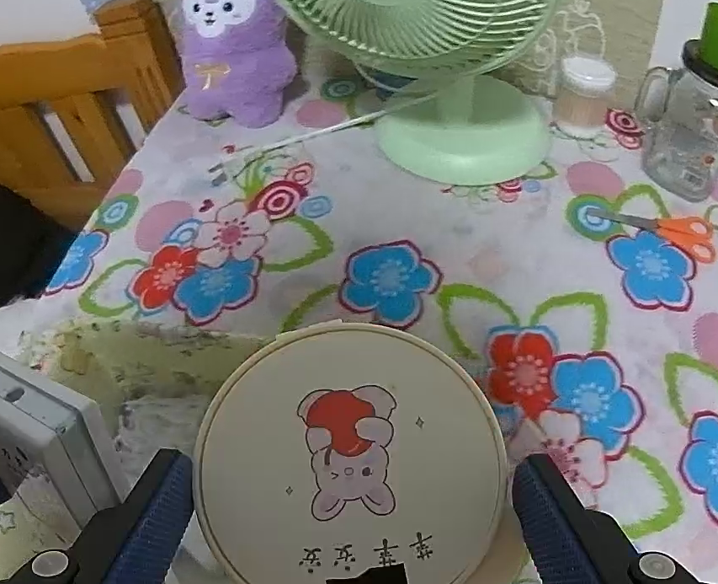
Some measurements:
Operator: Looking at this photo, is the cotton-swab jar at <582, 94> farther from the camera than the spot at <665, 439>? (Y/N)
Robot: Y
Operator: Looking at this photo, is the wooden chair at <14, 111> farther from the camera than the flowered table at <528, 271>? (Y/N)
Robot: Y
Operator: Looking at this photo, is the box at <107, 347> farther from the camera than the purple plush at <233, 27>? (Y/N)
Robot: N
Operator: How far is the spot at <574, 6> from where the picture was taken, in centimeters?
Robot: 44.3 centimeters
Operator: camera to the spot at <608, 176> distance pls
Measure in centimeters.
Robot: 44.8 centimeters
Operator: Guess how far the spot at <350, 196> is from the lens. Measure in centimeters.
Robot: 45.9 centimeters
